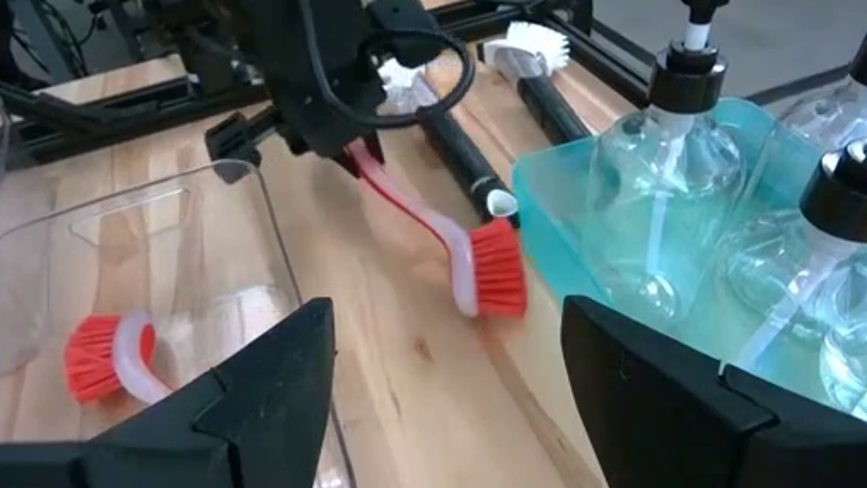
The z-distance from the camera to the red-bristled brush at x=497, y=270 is 353 mm.
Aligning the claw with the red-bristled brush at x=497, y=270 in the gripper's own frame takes 45 mm right and 92 mm down.
